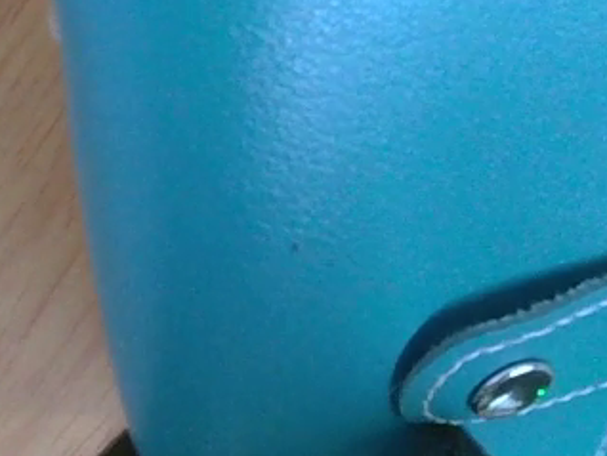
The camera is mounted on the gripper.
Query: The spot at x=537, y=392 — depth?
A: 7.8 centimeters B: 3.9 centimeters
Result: A
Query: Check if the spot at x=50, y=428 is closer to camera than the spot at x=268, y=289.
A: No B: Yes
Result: A
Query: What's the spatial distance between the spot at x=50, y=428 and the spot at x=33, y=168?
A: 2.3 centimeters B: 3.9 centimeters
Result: B
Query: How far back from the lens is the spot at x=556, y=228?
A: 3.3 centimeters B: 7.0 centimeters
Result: B
